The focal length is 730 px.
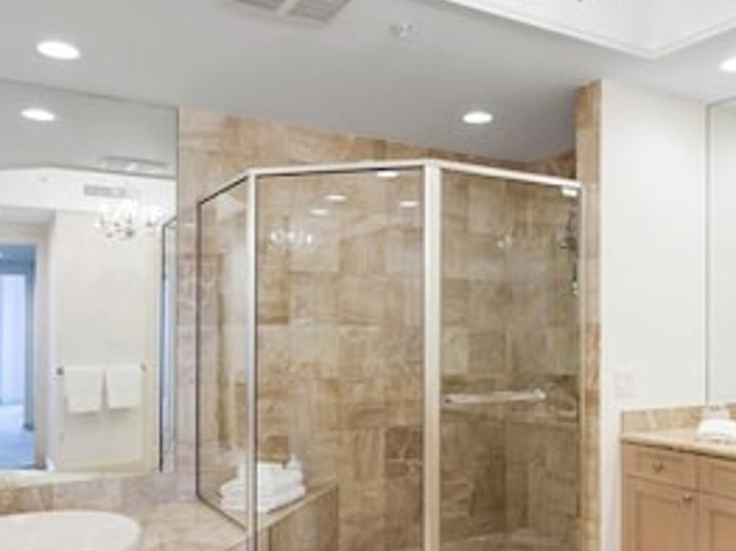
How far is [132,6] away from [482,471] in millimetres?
2477

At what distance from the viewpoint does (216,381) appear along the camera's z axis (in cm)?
371

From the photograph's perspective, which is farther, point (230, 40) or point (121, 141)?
point (121, 141)

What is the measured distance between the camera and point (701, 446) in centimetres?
288

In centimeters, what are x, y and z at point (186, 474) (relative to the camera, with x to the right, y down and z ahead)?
(-90, 101, 367)

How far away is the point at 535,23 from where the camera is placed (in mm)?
2662

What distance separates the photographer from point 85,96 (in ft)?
11.8

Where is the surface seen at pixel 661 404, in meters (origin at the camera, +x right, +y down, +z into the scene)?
(1.40, 0.62, 3.31)

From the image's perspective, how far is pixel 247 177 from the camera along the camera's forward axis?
3534 mm

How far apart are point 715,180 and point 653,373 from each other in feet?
3.31

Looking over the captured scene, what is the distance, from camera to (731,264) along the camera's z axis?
136 inches

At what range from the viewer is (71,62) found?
3202 millimetres

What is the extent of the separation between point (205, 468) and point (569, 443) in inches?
71.3

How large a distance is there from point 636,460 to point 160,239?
250 centimetres

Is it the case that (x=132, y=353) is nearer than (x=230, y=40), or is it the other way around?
(x=230, y=40)

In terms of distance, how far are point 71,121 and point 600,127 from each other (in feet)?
8.03

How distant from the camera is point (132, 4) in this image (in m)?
2.60

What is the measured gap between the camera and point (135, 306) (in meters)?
3.66

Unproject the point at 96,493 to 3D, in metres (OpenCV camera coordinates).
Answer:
(-1.25, 1.03, 3.44)

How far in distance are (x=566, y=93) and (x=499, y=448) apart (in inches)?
69.0
